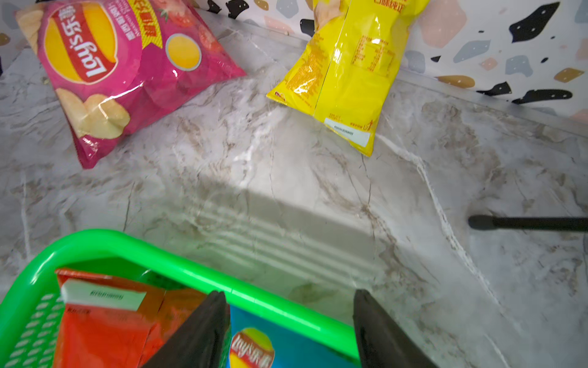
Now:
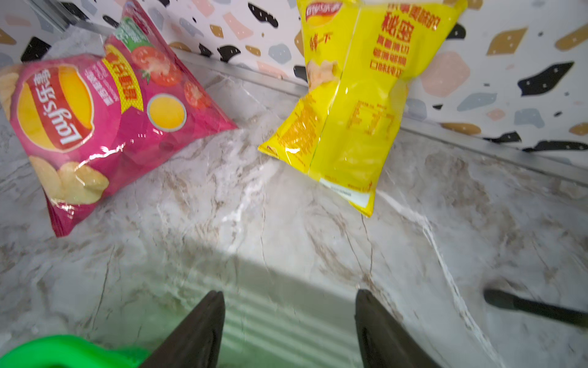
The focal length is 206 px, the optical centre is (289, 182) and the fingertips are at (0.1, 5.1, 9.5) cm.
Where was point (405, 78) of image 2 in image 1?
[405, 17]
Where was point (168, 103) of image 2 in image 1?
[184, 43]
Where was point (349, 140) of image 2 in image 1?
[352, 77]
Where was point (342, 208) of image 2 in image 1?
[344, 149]
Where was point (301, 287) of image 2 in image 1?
[306, 216]
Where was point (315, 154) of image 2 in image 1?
[321, 93]
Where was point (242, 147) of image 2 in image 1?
[251, 95]
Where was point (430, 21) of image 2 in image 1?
out of view
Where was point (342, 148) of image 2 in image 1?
[346, 85]
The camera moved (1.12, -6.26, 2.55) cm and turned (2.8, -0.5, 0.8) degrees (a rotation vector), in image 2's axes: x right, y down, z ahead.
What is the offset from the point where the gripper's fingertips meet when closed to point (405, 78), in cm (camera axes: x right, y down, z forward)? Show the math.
Match in image 1: (405, 17)
Lens distortion: small, but non-square pixels can throw off triangulation
Depth ≈ 20.4 cm
Right of the camera ≈ 11.5 cm
Down from the camera ≈ -9.6 cm
From the fingertips = (right, down, depth) − fingertips = (11.5, -9.6, 20.4) − (0.1, 5.1, 9.5) = (11.4, -14.7, 10.9) cm
Between the fingers? no
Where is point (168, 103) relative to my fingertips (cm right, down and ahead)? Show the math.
Match in image 1: (184, 43)
Lens distortion: small, but non-square pixels can throw off triangulation
Depth ≈ 24.5 cm
Right of the camera ≈ -14.4 cm
Down from the camera ≈ -8.8 cm
From the fingertips = (right, down, depth) − fingertips = (-14.4, -8.8, 24.5) − (0.1, 5.1, 9.5) = (-14.5, -13.9, 15.0) cm
Between the fingers? no
